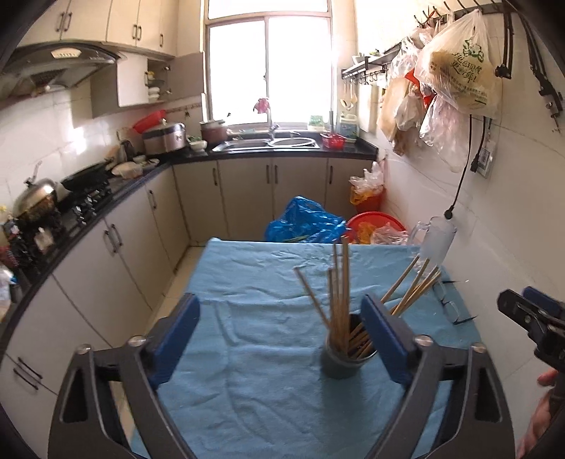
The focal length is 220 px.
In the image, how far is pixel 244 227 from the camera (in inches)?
64.63

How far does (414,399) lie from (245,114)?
6.754 ft

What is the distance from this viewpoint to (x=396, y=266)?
1.729ft

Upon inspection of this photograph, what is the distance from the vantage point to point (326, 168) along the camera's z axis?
4.479 ft

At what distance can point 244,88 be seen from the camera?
5.186 ft

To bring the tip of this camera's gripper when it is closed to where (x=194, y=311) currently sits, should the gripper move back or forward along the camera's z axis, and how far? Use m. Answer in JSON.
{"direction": "back", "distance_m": 0.026}

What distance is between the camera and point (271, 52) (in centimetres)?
137.8

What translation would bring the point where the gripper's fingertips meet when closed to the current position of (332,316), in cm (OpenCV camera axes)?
(7.4, 8.1, 16.1)

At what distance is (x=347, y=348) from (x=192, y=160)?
145.3cm

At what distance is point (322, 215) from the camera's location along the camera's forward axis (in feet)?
2.940

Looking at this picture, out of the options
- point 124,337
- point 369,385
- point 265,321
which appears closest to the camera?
point 369,385

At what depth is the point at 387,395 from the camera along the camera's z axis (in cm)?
25.8

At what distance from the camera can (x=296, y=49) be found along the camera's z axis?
4.455ft

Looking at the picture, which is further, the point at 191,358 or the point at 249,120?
the point at 249,120

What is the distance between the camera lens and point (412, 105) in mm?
666

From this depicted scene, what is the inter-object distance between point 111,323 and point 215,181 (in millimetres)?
1121

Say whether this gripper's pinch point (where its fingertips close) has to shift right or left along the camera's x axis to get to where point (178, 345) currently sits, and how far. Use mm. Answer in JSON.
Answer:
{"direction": "left", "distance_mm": 47}

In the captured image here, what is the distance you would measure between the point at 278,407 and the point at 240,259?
1.235 ft

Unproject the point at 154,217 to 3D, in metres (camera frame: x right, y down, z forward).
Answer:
(-0.792, -0.112, 1.194)

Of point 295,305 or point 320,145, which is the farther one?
point 320,145

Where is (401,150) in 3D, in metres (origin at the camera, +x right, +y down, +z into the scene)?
(0.590, -0.414, 0.887)

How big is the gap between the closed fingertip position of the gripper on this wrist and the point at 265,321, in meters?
0.307

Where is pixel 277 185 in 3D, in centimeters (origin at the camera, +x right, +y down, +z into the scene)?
(-2.2, -33.5, 144.5)

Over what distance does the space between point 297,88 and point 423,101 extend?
4.217 feet

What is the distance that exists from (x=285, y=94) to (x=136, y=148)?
55.02 inches

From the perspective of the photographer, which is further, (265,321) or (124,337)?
(124,337)

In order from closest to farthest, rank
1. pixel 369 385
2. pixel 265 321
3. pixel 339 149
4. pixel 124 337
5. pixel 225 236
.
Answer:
pixel 369 385 → pixel 265 321 → pixel 124 337 → pixel 339 149 → pixel 225 236
